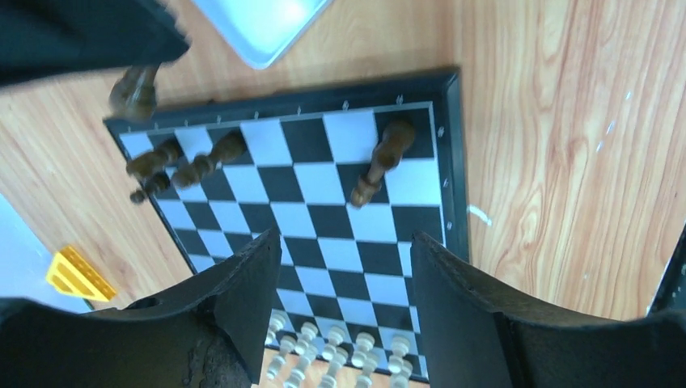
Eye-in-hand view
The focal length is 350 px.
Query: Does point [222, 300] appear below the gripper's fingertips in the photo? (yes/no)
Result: Yes.
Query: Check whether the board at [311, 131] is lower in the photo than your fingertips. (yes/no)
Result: No.
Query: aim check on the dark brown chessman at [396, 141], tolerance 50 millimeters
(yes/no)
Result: Yes.
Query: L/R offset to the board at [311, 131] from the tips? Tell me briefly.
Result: 23 millimeters to the left.
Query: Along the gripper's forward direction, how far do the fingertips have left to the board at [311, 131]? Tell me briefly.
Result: About 88 millimeters, forward only.
